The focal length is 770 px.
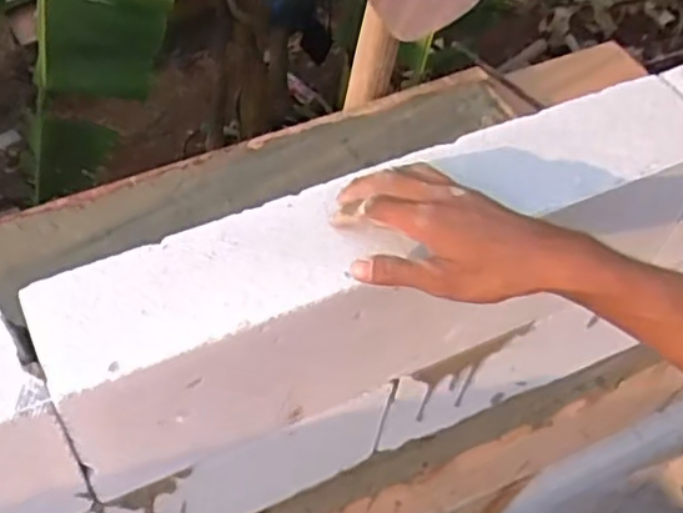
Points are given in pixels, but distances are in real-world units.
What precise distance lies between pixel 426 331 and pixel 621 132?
24.1 centimetres

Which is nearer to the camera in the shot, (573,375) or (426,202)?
(426,202)

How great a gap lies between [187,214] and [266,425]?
572mm

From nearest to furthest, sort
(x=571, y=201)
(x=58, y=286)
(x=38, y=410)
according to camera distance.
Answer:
1. (x=38, y=410)
2. (x=58, y=286)
3. (x=571, y=201)

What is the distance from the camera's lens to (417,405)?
2.751ft

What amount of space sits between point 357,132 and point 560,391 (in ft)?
1.724

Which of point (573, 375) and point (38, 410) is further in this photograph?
point (573, 375)

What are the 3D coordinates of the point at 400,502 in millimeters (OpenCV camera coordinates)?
(76, 327, 1035)

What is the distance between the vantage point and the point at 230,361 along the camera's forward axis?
1.847ft

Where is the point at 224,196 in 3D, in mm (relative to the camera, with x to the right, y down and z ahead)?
(-185, -94, 1203)

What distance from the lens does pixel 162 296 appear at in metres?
0.552

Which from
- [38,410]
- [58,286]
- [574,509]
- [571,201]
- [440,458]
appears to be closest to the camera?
[38,410]

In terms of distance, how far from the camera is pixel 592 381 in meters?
1.055

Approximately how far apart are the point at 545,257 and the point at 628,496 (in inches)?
74.33

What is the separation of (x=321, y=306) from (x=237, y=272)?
6.6cm

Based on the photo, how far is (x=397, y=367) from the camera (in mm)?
734

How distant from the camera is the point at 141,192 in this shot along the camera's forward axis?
1.178 m

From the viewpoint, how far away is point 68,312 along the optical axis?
53.2 cm

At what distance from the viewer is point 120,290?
55.0cm

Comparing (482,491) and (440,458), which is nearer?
(440,458)

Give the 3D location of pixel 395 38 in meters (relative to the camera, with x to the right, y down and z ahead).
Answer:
(0.081, -0.337, 1.210)

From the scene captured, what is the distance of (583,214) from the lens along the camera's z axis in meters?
0.674

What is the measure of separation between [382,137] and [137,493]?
79.3 cm
